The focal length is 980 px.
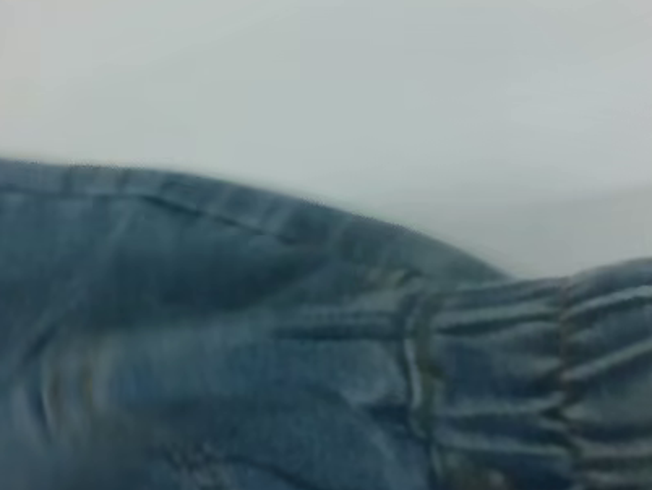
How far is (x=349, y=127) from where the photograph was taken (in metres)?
0.301

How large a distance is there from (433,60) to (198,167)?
8.8 centimetres

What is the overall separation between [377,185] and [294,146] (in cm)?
3.6

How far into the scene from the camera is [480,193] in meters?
0.269

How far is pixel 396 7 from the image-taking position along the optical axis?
305mm

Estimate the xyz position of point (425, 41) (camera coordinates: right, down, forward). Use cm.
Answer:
(2.9, -6.0, 29.6)

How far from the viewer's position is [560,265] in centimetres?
24.9

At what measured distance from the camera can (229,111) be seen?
33.0cm

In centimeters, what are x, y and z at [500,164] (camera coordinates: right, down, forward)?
(4.7, -2.2, 26.8)

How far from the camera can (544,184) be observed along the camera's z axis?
0.259 m

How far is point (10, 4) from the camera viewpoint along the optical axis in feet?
1.395

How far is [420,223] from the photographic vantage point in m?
0.276

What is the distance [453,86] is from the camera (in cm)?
28.5

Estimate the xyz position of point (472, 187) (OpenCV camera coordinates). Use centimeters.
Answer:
(4.0, -1.6, 27.1)

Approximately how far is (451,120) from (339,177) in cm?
3.8
